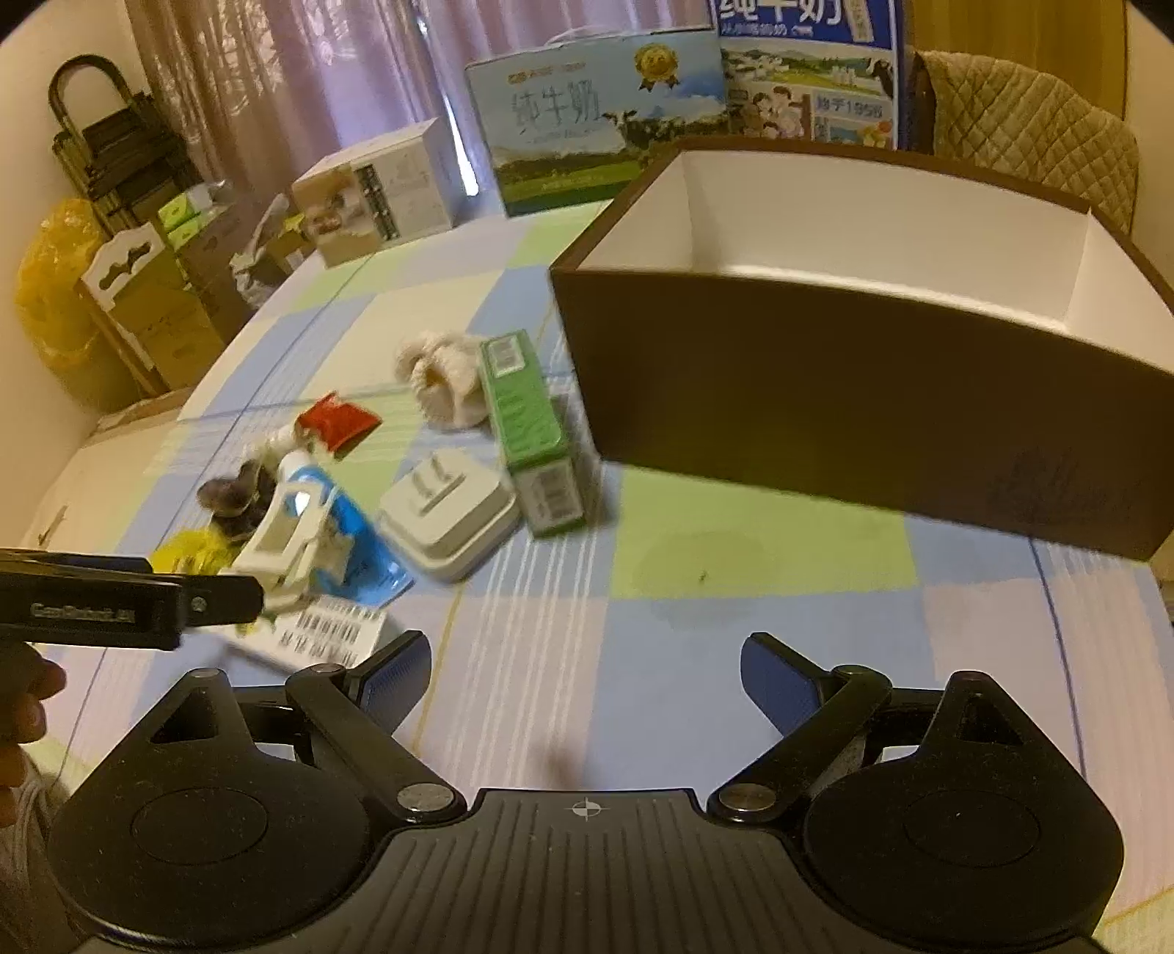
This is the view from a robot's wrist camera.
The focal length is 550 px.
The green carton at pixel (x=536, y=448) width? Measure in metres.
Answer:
0.030 m
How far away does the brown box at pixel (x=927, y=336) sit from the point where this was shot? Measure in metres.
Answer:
0.173 m
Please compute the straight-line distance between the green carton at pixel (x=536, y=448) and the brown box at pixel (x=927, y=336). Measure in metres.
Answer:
0.173 m
